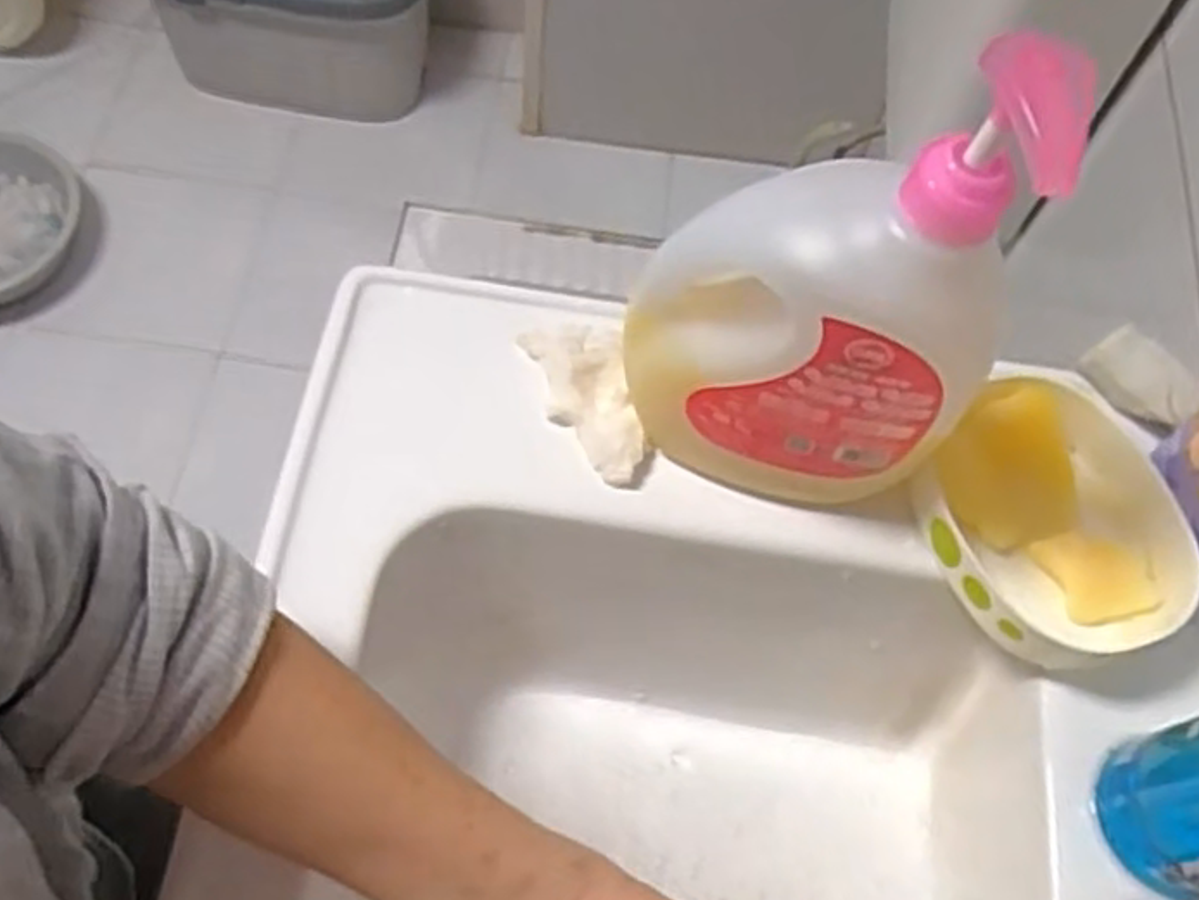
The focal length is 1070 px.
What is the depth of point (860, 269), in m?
0.412
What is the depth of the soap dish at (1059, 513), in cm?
51.4
